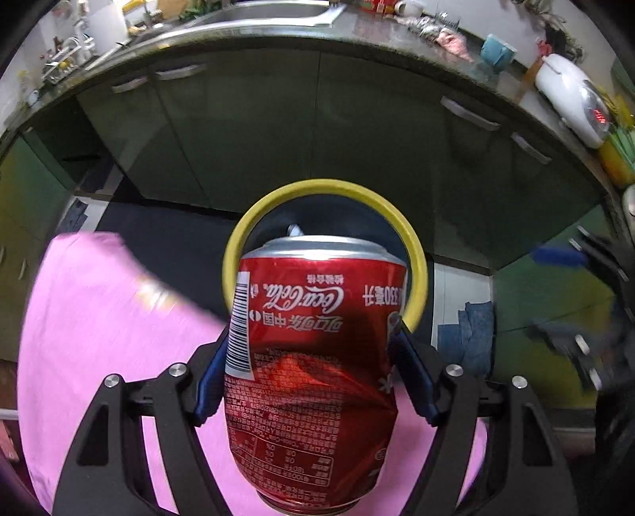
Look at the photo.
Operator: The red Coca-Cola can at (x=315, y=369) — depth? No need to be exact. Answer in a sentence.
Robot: From the viewpoint of this photo, the red Coca-Cola can at (x=315, y=369) is 0.07 metres away.
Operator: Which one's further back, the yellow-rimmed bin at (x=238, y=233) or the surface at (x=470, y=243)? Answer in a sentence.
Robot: Ranking the yellow-rimmed bin at (x=238, y=233) and the surface at (x=470, y=243) by depth, the farther comes out as the surface at (x=470, y=243).
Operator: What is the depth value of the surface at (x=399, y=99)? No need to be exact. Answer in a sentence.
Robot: Looking through the camera, the surface at (x=399, y=99) is about 0.37 metres away.
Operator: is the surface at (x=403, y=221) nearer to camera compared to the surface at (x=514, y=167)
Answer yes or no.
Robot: Yes
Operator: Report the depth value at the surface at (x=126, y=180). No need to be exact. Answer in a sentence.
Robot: The surface at (x=126, y=180) sits 0.81 metres from the camera.
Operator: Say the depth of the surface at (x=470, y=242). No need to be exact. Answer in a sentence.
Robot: From where the picture was taken, the surface at (x=470, y=242) is about 0.77 metres away.
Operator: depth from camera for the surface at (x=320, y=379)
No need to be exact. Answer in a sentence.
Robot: In camera coordinates, the surface at (x=320, y=379) has a depth of 0.07 metres.
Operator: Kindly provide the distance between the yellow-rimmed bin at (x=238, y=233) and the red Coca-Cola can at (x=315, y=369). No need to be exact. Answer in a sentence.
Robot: The distance from the yellow-rimmed bin at (x=238, y=233) to the red Coca-Cola can at (x=315, y=369) is 0.23 metres.
